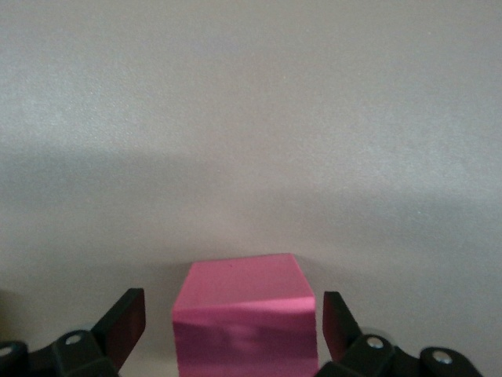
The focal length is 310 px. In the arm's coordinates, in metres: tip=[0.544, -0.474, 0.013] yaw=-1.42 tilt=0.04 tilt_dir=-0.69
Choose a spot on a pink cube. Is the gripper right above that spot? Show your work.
Pink cube: at (245, 318)
Going straight down, the gripper lands at: (234, 306)
Gap right in the picture ≈ 0.006 m
Gap up in the picture ≈ 0.013 m (measured parallel to the ground, though from here the point appears below the landing spot)
Picture right, in the arm's axes = (cos(yaw), sin(yaw)) = (cos(-1.42), sin(-1.42)) = (0.150, -0.989)
Picture up, in the arm's axes = (-sin(yaw), cos(yaw)) = (0.989, 0.150)
Move = gap right × picture right + gap up × picture up = 0.006 × (0.150, -0.989) + 0.013 × (0.989, 0.150) = (0.014, -0.004) m
New position = tip + move = (0.544, -0.474) + (0.014, -0.004) = (0.558, -0.478) m
Distance to move = √(0.014² + (-0.004)²) = 0.015 m
Lined up (within 0.02 m)? 0.015 < 0.02, so yes
